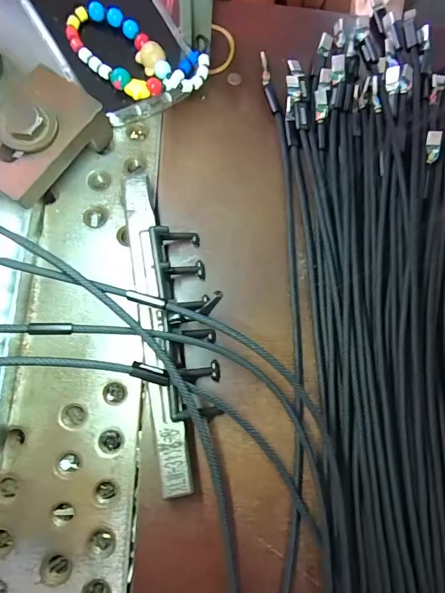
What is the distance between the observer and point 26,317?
0.720 ft

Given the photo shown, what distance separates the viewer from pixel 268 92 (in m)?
0.258

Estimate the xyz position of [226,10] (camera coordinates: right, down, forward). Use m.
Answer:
(0.003, -0.210, 0.280)

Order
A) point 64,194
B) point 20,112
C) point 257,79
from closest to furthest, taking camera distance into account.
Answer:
point 20,112 → point 64,194 → point 257,79

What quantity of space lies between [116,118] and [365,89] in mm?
173

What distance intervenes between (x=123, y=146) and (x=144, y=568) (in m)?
0.248

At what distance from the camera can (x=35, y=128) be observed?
0.206 metres

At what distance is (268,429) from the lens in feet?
0.687

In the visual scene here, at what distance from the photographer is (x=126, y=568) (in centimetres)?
19.0

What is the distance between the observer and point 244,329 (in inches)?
8.85

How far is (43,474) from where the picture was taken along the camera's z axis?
0.654ft

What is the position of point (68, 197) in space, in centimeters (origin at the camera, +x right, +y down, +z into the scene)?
(-9.5, -6.1, 23.8)

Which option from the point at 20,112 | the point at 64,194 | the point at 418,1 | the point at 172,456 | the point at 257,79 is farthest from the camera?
the point at 418,1

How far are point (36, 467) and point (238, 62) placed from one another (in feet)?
0.942

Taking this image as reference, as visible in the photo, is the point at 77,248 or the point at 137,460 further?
the point at 77,248

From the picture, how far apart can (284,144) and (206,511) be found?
0.751 feet

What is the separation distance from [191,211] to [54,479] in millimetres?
172

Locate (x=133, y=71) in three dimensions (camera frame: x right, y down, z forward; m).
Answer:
(-0.058, -0.148, 0.252)

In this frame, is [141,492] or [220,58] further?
[220,58]

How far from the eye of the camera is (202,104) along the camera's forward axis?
0.257m

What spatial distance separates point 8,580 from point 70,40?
0.308m

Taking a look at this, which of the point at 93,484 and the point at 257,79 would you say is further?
the point at 257,79

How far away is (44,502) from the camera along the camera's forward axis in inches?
7.74
